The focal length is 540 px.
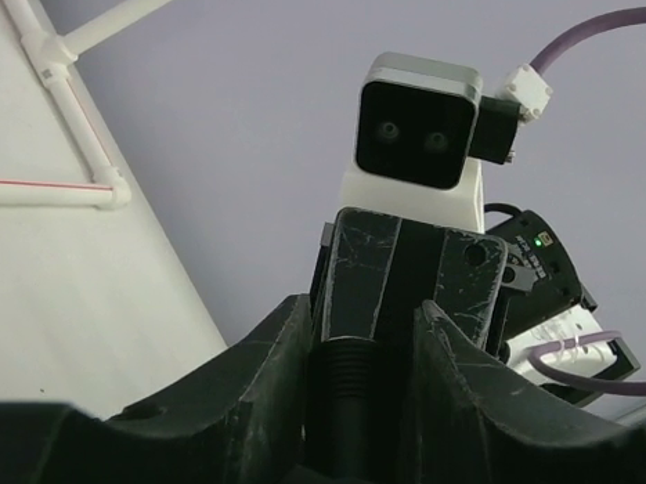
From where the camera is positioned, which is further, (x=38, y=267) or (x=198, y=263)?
(x=198, y=263)

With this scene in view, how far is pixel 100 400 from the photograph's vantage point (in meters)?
0.494

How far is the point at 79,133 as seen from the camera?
68.5cm

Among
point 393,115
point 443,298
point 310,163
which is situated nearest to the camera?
point 443,298

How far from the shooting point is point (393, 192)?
21.1 centimetres

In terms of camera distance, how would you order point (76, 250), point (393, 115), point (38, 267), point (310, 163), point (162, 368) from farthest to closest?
point (310, 163) → point (162, 368) → point (76, 250) → point (38, 267) → point (393, 115)

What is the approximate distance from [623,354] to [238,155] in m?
0.591

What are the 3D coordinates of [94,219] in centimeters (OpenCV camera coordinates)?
(-26.3, -2.6, 63.9)

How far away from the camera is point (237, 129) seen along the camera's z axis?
0.831 m

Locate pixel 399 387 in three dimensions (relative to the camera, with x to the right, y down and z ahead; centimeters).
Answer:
(2.2, 4.1, 15.1)

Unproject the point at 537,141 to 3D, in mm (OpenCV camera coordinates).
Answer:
(313, -147, 771)

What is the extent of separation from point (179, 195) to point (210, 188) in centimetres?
5.2

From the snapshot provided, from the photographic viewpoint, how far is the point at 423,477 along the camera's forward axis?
123 millimetres

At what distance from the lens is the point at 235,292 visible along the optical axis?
84.6 centimetres

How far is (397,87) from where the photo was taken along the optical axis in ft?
0.620

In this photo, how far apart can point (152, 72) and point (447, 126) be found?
29.64 inches

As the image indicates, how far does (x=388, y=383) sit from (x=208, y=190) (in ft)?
2.388

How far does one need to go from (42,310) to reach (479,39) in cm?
65.9

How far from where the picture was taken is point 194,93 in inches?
32.98

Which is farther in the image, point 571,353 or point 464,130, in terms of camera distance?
point 571,353

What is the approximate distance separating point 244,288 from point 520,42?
551 mm

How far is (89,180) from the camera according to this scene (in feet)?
2.215

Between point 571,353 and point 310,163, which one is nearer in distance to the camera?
point 571,353
